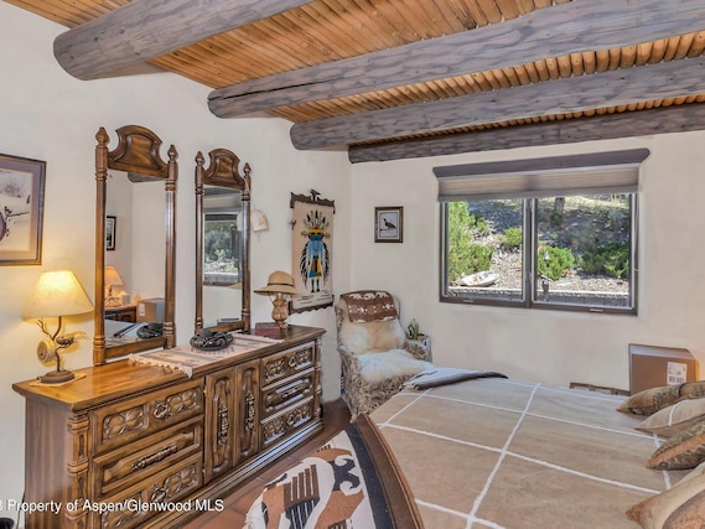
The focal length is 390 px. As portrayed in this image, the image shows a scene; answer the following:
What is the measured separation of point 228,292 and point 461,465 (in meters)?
2.09

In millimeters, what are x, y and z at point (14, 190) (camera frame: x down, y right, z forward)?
(-353, -1609, 1884)

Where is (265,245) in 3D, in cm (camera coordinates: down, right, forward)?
(-16, -74, 337)

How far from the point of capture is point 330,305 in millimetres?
4185

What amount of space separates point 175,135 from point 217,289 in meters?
1.09

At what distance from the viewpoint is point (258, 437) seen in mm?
2640

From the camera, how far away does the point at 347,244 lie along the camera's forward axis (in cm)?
455

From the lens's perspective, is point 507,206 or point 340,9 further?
point 507,206

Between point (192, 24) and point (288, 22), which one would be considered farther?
point (288, 22)

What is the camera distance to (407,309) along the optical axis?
4.33 m

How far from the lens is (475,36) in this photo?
2.01 meters

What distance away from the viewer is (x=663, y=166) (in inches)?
128

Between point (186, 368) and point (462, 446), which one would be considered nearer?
point (462, 446)

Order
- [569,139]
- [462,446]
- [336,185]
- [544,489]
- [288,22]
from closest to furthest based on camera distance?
[544,489], [462,446], [288,22], [569,139], [336,185]

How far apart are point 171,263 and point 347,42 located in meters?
1.73

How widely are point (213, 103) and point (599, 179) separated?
129 inches

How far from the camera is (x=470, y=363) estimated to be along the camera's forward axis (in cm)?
402

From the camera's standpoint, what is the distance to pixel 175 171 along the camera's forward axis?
102 inches

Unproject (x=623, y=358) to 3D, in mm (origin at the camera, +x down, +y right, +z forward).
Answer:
(820, 2362, 3420)

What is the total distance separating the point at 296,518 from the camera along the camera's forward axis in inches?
48.4

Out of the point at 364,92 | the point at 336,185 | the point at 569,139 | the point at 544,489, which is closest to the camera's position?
the point at 544,489

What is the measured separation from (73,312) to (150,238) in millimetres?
734

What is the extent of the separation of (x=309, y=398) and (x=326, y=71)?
2.37 metres
